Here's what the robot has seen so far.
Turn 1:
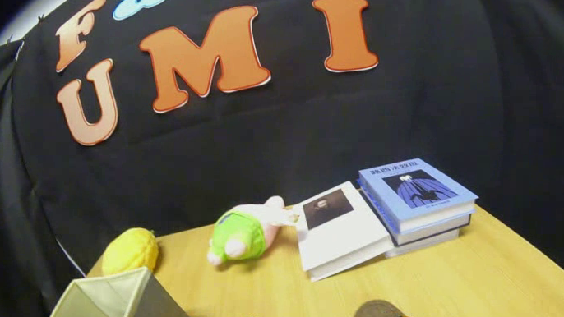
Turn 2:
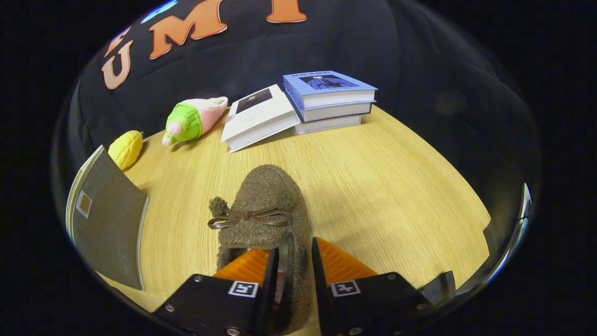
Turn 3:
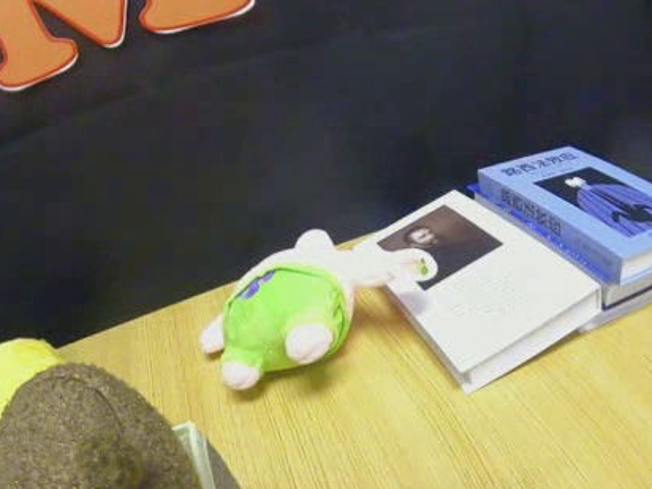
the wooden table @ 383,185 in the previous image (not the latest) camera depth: 9.0 inches
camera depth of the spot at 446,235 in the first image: 16.6 inches
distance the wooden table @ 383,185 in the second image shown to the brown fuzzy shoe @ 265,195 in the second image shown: 6.8 inches
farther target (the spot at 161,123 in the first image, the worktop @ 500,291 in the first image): the spot at 161,123 in the first image
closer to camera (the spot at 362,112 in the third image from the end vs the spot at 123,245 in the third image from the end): the spot at 123,245 in the third image from the end
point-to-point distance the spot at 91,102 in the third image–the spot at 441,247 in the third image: 19.4 inches
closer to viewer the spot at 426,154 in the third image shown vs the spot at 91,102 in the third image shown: the spot at 91,102 in the third image shown
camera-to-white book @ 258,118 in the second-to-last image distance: 12.9 inches
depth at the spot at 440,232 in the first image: 16.3 inches
